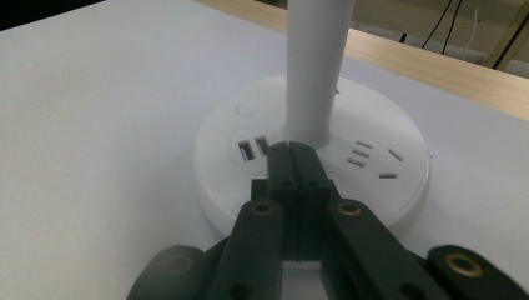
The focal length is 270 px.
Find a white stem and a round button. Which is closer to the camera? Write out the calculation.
White stem: pixel (316, 69), depth ≈ 10.1 cm
Round button: pixel (245, 110), depth ≈ 15.0 cm
Compare the depths: 10.1 < 15.0
Closer: white stem
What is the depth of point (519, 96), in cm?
23.0
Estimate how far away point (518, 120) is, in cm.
17.9
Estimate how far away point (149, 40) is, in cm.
28.5
